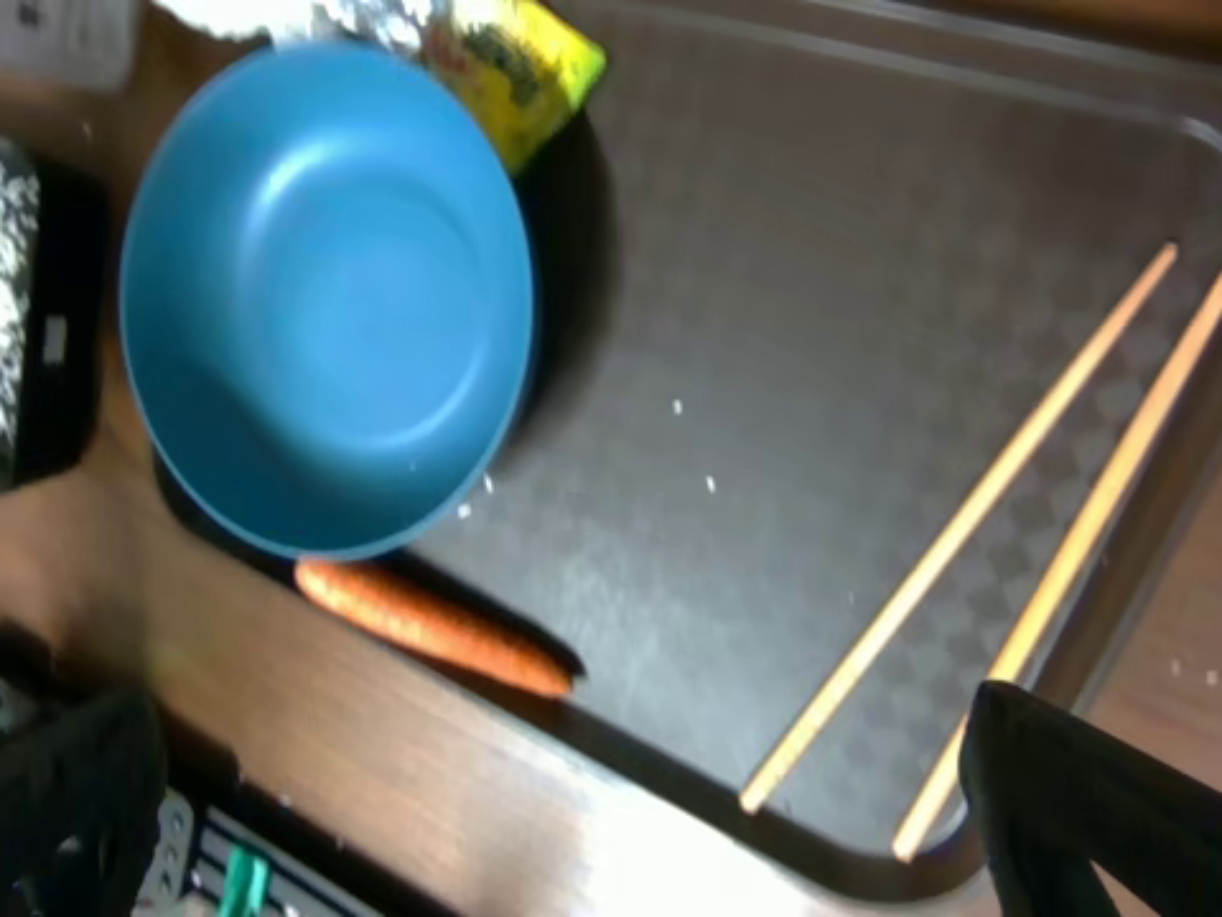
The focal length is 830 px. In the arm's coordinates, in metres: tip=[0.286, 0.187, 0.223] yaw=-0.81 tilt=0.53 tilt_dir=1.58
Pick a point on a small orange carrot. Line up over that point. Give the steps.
Small orange carrot: at (355, 589)
Where the gripper would land: (791, 506)
Error right in the image ≈ -0.179 m
Error up in the image ≈ -0.044 m
Image right, in the arm's axes = (cos(yaw), sin(yaw)) = (cos(-0.81), sin(-0.81)) = (0.689, -0.724)
Image up, in the arm's axes = (-sin(yaw), cos(yaw)) = (0.724, 0.689)
Move = error right × image right + error up × image up = -0.179 × (0.689, -0.724) + (-0.044) × (0.724, 0.689) = (-0.155, 0.099) m
New position = tip + move = (0.286, 0.187) + (-0.155, 0.099) = (0.131, 0.286) m
Distance to move = √((-0.155)² + 0.099²) = 0.184 m
Lined up already (within 0.02 m)? 0.184 ≥ 0.02, so no
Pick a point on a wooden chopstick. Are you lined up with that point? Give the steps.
Wooden chopstick: at (1050, 408)
Where the gripper would land: (791, 506)
Error right in the image ≈ 0.083 m
Error up in the image ≈ 0.038 m
Image right, in the arm's axes = (cos(yaw), sin(yaw)) = (cos(-0.81), sin(-0.81)) = (0.689, -0.724)
Image up, in the arm's axes = (-sin(yaw), cos(yaw)) = (0.724, 0.689)
Move = error right × image right + error up × image up = 0.083 × (0.689, -0.724) + 0.038 × (0.724, 0.689) = (0.085, -0.034) m
New position = tip + move = (0.286, 0.187) + (0.085, -0.034) = (0.371, 0.153) m
Distance to move = √(0.085² + (-0.034)²) = 0.092 m
Lined up (within 0.02 m)? 0.092 ≥ 0.02, so no
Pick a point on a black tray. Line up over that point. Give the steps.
Black tray: at (864, 192)
Where the gripper would land: (791, 506)
Error right in the image ≈ 0.022 m
Error up in the image ≈ 0.113 m
Image right, in the arm's axes = (cos(yaw), sin(yaw)) = (cos(-0.81), sin(-0.81)) = (0.689, -0.724)
Image up, in the arm's axes = (-sin(yaw), cos(yaw)) = (0.724, 0.689)
Move = error right × image right + error up × image up = 0.022 × (0.689, -0.724) + 0.113 × (0.724, 0.689) = (0.097, 0.062) m
New position = tip + move = (0.286, 0.187) + (0.097, 0.062) = (0.383, 0.249) m
Distance to move = √(0.097² + 0.062²) = 0.115 m
Lined up already (within 0.02 m)? 0.115 ≥ 0.02, so no
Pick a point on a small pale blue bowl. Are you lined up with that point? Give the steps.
Small pale blue bowl: at (327, 266)
Where the gripper would land: (791, 506)
Error right in the image ≈ -0.205 m
Error up in the image ≈ 0.098 m
Image right, in the arm's axes = (cos(yaw), sin(yaw)) = (cos(-0.81), sin(-0.81)) = (0.689, -0.724)
Image up, in the arm's axes = (-sin(yaw), cos(yaw)) = (0.724, 0.689)
Move = error right × image right + error up × image up = -0.205 × (0.689, -0.724) + 0.098 × (0.724, 0.689) = (-0.070, 0.216) m
New position = tip + move = (0.286, 0.187) + (-0.070, 0.216) = (0.216, 0.403) m
Distance to move = √((-0.070)² + 0.216²) = 0.227 m
Lined up (within 0.02 m)? 0.227 ≥ 0.02, so no
